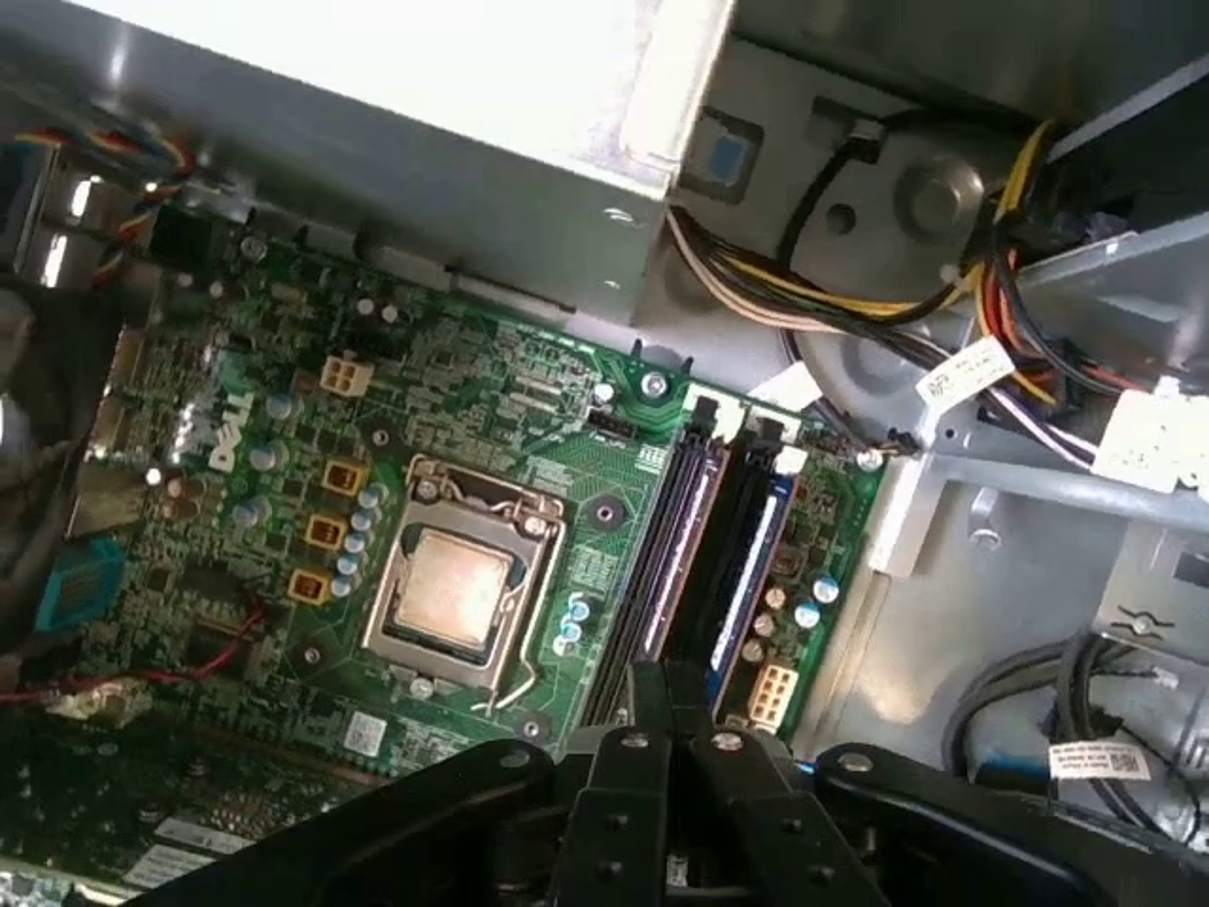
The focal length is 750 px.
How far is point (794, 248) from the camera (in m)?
0.242
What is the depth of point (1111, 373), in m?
0.238
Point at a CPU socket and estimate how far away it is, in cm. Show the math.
Location: (476, 547)
Edge pixels: (434, 677), (493, 478)
Size in pixels = sqrt((493 - 434)**2 + (677 - 478)**2) = 208 px
Physical size ~ 6.7 cm
Distance = focal length * physical size / size in pixels = 750 * 6.7 / 208 = 24.2 cm
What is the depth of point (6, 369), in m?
0.157
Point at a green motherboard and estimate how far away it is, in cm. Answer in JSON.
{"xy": [322, 416], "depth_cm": 23.7}
